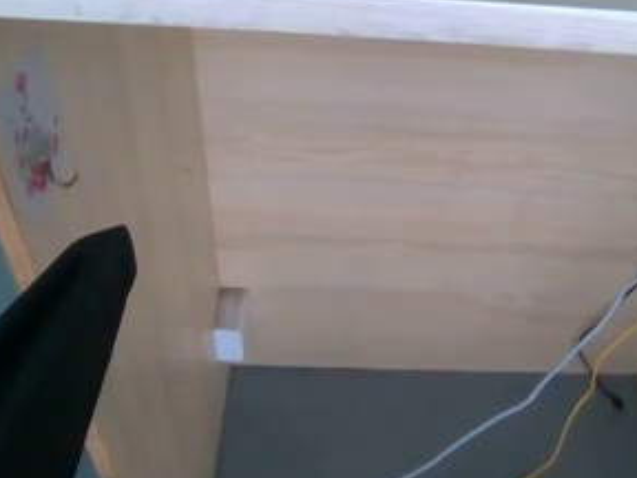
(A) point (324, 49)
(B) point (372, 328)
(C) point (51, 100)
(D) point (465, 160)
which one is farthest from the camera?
(B) point (372, 328)

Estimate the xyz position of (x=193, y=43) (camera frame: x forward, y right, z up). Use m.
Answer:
(0.851, -0.137, 0.218)

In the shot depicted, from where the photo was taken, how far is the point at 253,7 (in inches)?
10.43

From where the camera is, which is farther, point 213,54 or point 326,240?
point 326,240

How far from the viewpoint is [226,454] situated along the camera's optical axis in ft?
3.854

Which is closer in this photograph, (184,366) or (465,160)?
(184,366)

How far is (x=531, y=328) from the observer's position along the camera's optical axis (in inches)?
47.00

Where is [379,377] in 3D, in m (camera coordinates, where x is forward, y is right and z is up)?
(1.266, 0.108, -0.240)

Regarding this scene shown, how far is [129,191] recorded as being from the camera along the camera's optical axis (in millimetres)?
606

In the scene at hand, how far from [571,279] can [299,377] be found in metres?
0.481

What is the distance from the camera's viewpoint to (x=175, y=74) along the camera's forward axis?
76.7 centimetres

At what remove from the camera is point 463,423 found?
1.213 meters

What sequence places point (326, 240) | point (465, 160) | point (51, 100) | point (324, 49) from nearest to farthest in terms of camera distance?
point (51, 100) < point (324, 49) < point (465, 160) < point (326, 240)

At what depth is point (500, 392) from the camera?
124.7 cm

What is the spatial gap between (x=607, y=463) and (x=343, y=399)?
44.7 centimetres

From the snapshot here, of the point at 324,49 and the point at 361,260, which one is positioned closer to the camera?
the point at 324,49

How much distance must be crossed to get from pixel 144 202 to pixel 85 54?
189 millimetres

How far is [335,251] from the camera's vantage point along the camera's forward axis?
108.0 cm

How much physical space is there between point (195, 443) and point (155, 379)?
0.885ft

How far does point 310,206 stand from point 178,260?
0.881 feet

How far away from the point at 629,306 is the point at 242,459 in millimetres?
665

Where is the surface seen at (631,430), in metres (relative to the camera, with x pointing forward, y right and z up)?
(1.206, 0.532, -0.325)

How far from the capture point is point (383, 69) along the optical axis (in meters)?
0.869
